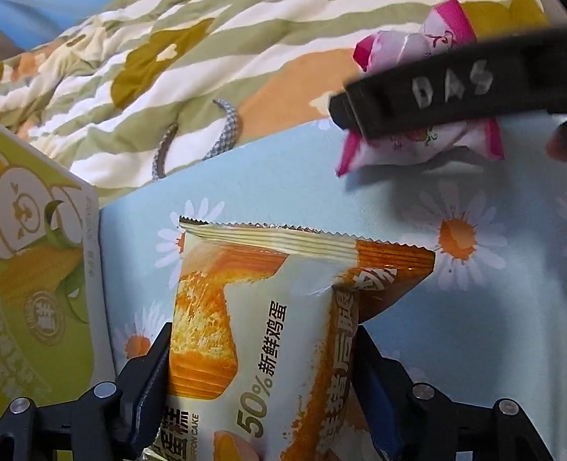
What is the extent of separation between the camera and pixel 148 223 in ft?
0.614

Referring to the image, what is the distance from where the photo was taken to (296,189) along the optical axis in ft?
0.560

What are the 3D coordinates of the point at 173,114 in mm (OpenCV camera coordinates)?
(-172, -188, 454)

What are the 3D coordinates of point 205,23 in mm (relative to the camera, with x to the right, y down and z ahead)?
(-151, -431, 525)

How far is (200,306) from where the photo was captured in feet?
0.287

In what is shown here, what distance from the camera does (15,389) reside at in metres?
0.079

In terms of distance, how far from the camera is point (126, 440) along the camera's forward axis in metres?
0.055

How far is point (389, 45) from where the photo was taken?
128 mm

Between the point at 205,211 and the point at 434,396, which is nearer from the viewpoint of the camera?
the point at 434,396

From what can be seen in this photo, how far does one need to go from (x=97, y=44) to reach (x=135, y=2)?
174 mm

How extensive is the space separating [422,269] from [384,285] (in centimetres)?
1.4

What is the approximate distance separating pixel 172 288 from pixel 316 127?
0.128 m

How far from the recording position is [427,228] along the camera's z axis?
0.147m

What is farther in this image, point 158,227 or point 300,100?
point 300,100

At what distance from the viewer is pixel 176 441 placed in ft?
0.244

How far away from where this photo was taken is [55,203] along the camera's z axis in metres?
0.150

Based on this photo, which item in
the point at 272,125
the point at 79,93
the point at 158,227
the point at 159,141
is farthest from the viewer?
the point at 79,93

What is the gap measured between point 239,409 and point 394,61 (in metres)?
0.156

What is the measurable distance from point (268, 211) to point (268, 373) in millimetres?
105

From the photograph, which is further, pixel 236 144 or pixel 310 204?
pixel 236 144

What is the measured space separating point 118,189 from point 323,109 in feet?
1.059

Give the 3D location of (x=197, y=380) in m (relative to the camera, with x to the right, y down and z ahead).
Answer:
(-0.024, 0.042, 0.079)

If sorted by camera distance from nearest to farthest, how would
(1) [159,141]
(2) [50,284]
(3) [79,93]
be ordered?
1. (2) [50,284]
2. (1) [159,141]
3. (3) [79,93]
